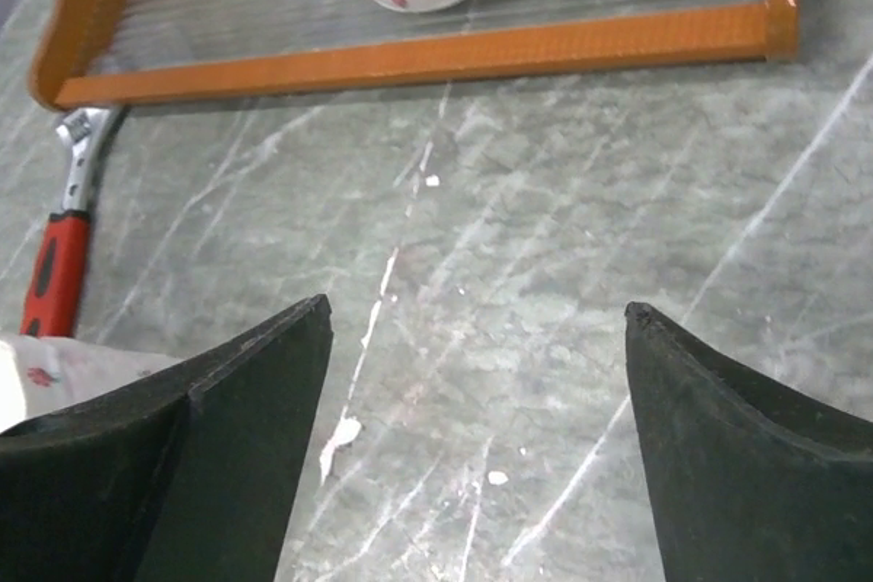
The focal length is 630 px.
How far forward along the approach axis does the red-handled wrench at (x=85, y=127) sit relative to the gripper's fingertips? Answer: 0.260m
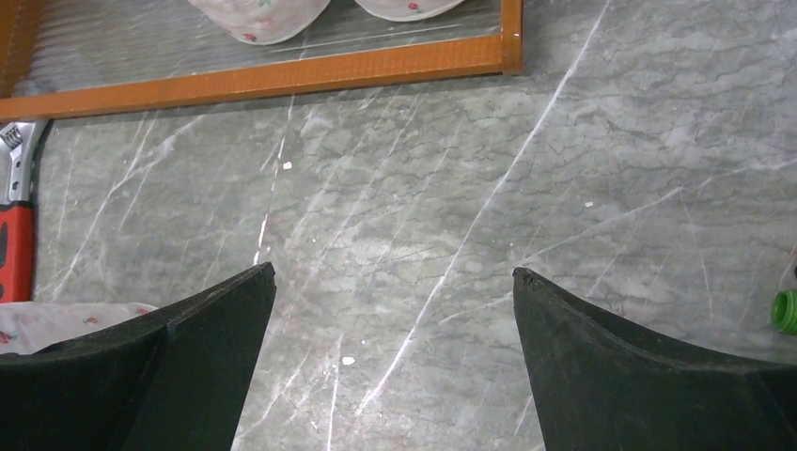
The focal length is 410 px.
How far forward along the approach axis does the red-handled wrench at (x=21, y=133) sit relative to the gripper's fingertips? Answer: 0.225m
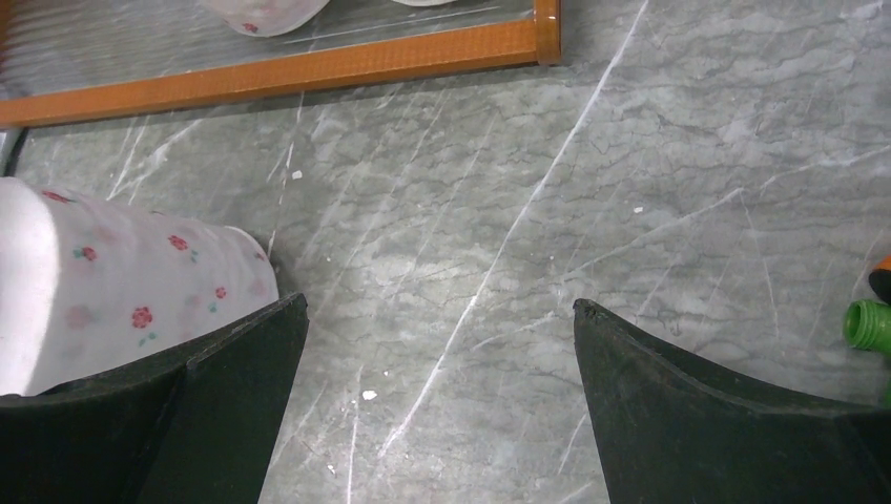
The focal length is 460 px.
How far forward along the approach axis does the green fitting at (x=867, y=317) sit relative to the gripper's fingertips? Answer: 0.012m
